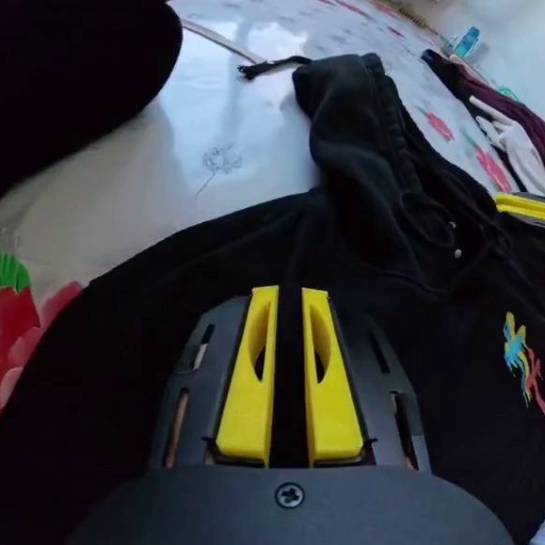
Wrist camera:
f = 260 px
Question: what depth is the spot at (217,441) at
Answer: 2.4in

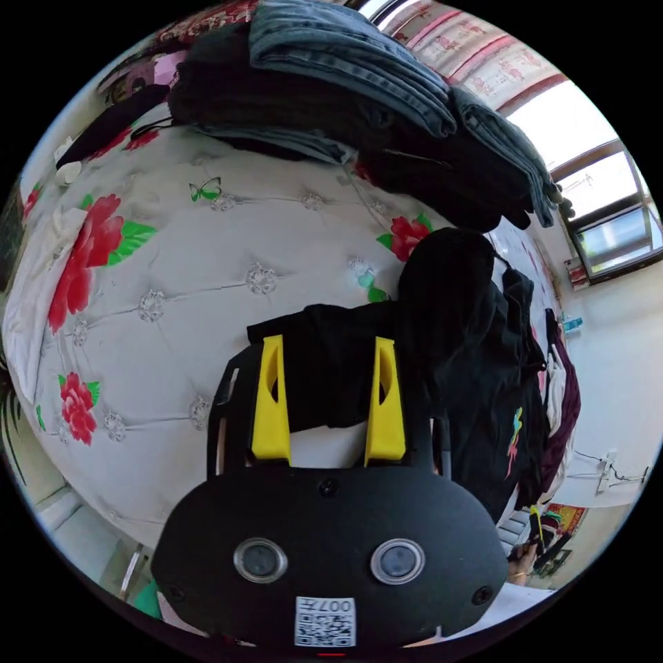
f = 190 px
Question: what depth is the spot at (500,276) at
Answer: 19.7in

